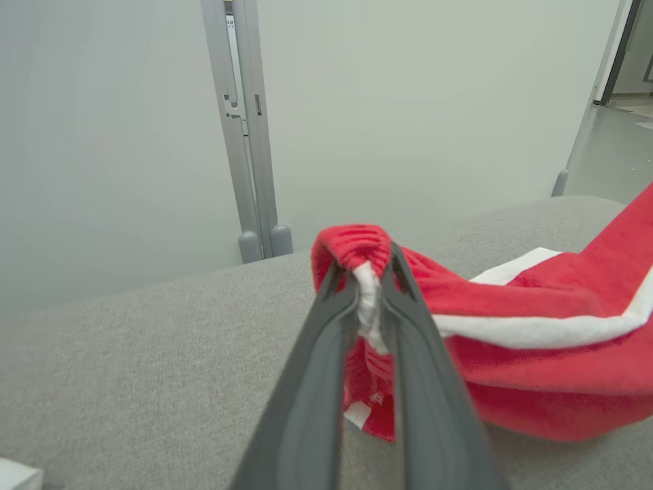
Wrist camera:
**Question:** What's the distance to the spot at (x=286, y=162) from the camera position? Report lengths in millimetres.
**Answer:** 651 mm

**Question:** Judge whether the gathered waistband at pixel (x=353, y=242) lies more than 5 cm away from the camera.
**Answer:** yes

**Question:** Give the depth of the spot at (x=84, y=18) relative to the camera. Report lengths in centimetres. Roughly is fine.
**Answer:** 45 cm

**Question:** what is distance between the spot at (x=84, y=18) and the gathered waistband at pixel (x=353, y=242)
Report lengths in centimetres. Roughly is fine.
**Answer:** 57 cm

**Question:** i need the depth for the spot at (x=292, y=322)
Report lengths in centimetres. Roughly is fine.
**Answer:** 29 cm

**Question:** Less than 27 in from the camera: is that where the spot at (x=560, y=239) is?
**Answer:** yes

